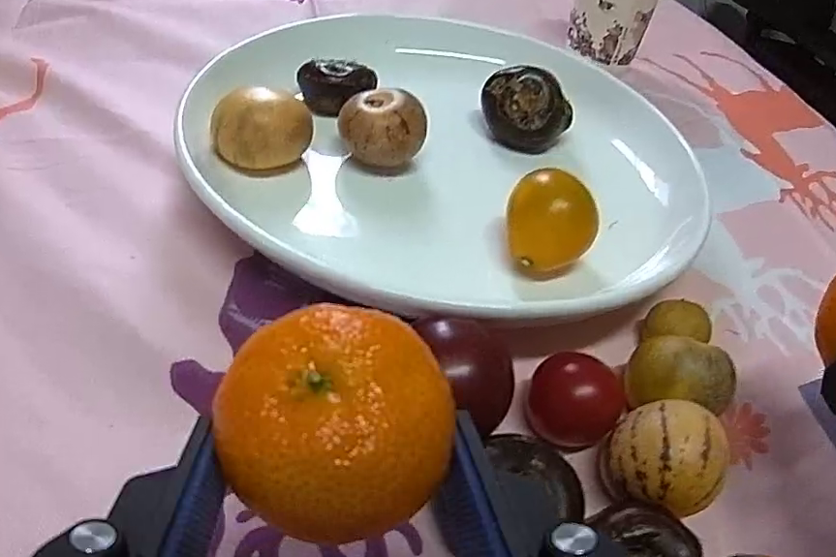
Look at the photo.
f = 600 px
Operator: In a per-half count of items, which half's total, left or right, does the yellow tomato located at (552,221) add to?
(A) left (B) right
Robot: B
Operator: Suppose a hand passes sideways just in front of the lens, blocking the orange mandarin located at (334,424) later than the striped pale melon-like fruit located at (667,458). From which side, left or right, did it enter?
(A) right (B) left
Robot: A
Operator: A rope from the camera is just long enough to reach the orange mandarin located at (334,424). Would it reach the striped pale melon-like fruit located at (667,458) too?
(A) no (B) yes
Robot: A
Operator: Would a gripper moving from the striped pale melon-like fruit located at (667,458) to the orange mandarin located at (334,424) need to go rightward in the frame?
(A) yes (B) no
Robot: B
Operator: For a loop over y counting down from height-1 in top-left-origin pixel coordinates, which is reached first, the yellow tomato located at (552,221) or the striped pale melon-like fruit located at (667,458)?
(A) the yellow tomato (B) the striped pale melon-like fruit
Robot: B
